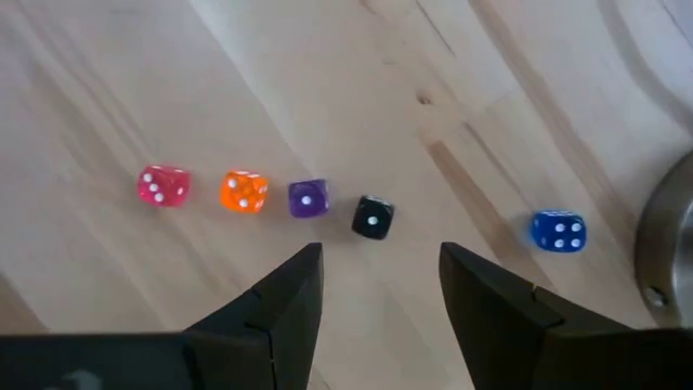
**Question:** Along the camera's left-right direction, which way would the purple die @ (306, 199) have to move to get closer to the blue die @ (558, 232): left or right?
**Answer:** right

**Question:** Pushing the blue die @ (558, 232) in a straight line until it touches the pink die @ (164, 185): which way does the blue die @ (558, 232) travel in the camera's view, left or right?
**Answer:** left

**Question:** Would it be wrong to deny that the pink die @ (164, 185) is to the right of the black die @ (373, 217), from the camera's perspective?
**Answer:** no

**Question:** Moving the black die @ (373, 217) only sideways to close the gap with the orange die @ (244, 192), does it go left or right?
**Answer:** left

